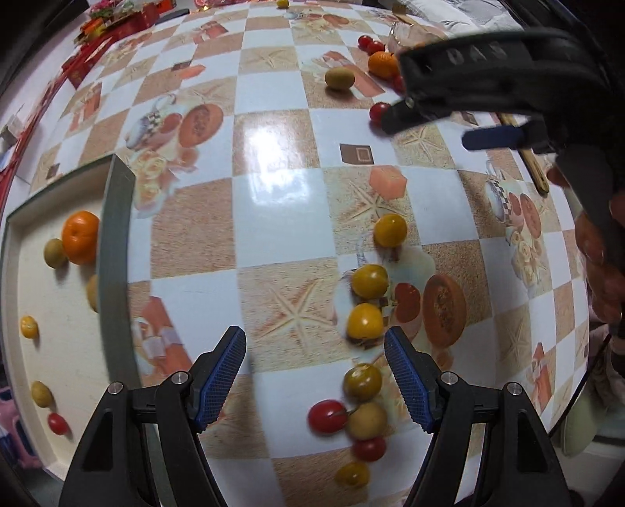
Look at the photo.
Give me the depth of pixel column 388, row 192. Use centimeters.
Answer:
16.8 centimeters.
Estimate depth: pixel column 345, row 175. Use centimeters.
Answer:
16.7 centimeters.
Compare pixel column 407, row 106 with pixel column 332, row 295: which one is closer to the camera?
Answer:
Pixel column 407, row 106.
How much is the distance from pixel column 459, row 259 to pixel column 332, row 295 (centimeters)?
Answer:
10.6 centimeters.
